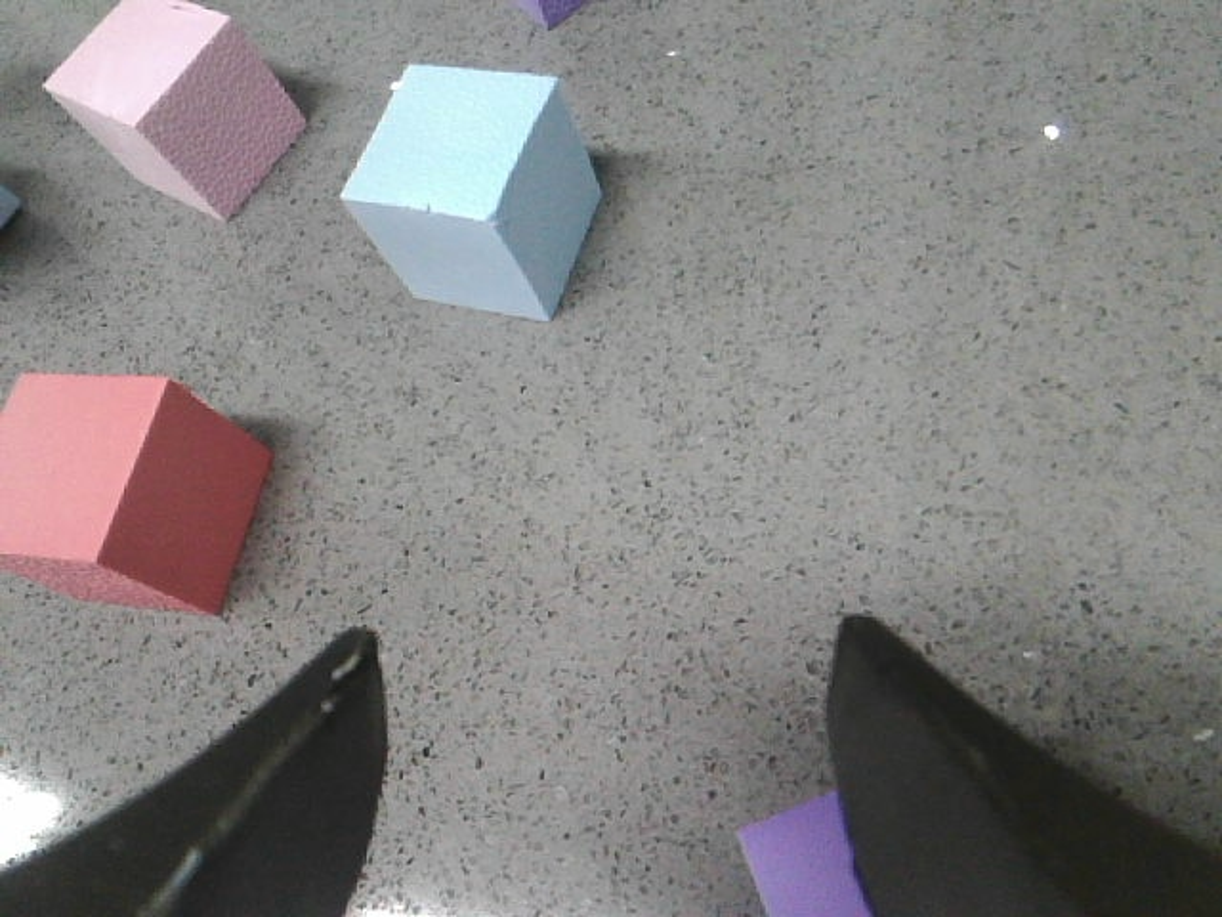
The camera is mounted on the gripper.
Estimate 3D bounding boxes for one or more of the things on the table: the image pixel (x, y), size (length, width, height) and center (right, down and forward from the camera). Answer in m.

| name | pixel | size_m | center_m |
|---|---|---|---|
| light blue cube | [480, 190] | [0.060, 0.059, 0.063] | [-0.044, -0.090, 0.334] |

